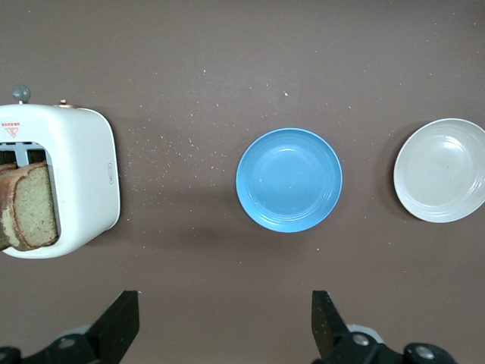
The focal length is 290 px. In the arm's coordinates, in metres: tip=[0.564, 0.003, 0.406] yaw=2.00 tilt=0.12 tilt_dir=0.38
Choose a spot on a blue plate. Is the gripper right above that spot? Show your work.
Blue plate: pixel (289, 176)
Spot straight below the gripper: (240, 175)
Offset right in the image ≈ 0.092 m
Offset up in the image ≈ -0.006 m
Image right, in the arm's axes = (cos(yaw), sin(yaw)) = (cos(2.00), sin(2.00)) = (-0.416, 0.909)
Image up, in the arm's axes = (-sin(yaw), cos(yaw)) = (-0.909, -0.416)
Move = offset right * image right + offset up * image up = 0.092 * (-0.416, 0.909) + (-0.006) * (-0.909, -0.416) = (-0.033, 0.086) m
Goal = tip + move = (0.564, 0.003) + (-0.033, 0.086) = (0.531, 0.089) m
Length of the move = sqrt((-0.033)^2 + 0.086^2) = 0.092 m
Lined up (within 0.02 m)? 0.092 >= 0.02, so no
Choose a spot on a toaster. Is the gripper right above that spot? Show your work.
Toaster: pixel (64, 136)
Spot straight below the gripper: (240, 175)
Offset right in the image ≈ -0.240 m
Offset up in the image ≈ 0.083 m
Image right, in the arm's axes = (cos(yaw), sin(yaw)) = (cos(2.00), sin(2.00)) = (-0.416, 0.909)
Image up, in the arm's axes = (-sin(yaw), cos(yaw)) = (-0.909, -0.416)
Move = offset right * image right + offset up * image up = -0.240 * (-0.416, 0.909) + 0.083 * (-0.909, -0.416) = (0.024, -0.253) m
Goal = tip + move = (0.564, 0.003) + (0.024, -0.253) = (0.588, -0.250) m
Length of the move = sqrt(0.024^2 + (-0.253)^2) = 0.254 m
Lined up (within 0.02 m)? 0.254 >= 0.02, so no
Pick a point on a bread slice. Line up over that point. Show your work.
Bread slice: pixel (27, 218)
Spot straight below the gripper: (240, 175)
Offset right in the image ≈ -0.264 m
Offset up in the image ≈ -0.015 m
Image right, in the arm's axes = (cos(yaw), sin(yaw)) = (cos(2.00), sin(2.00)) = (-0.416, 0.909)
Image up, in the arm's axes = (-sin(yaw), cos(yaw)) = (-0.909, -0.416)
Move = offset right * image right + offset up * image up = -0.264 * (-0.416, 0.909) + (-0.015) * (-0.909, -0.416) = (0.123, -0.234) m
Goal = tip + move = (0.564, 0.003) + (0.123, -0.234) = (0.687, -0.231) m
Length of the move = sqrt(0.123^2 + (-0.234)^2) = 0.264 m
Lined up before moving (within 0.02 m)? 0.264 >= 0.02, so no
